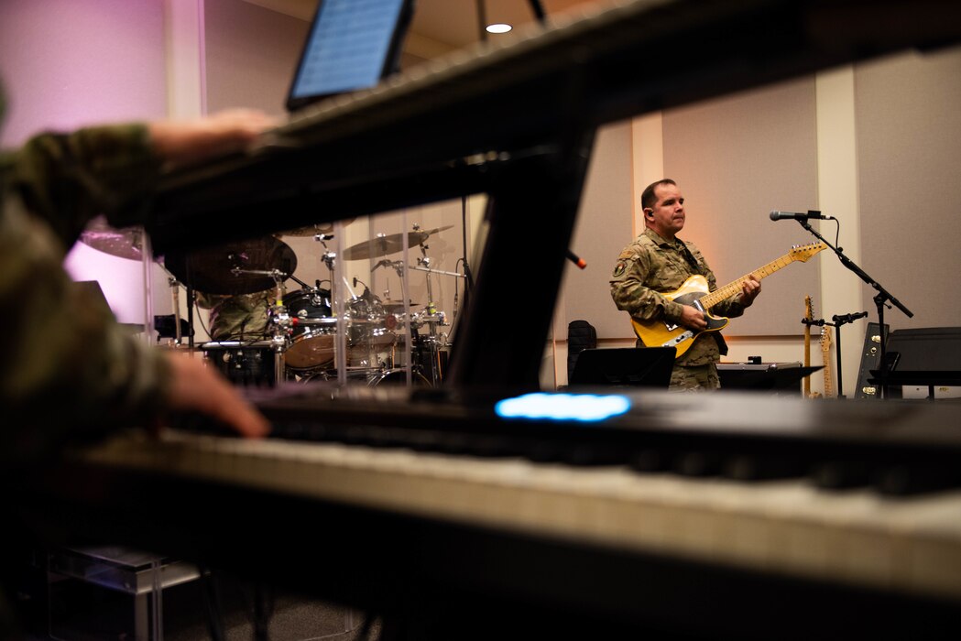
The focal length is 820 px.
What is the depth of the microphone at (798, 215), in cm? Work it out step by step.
Opposite edges: (769, 217), (832, 216)
True size across the line of sight ≈ 35.5 cm
Size in pixels = √((832 - 769)² + (217 - 216)²) = 63 px
Depth = focal length × true size / size in pixels = 820 × 35.5 / 63 = 462.1 cm
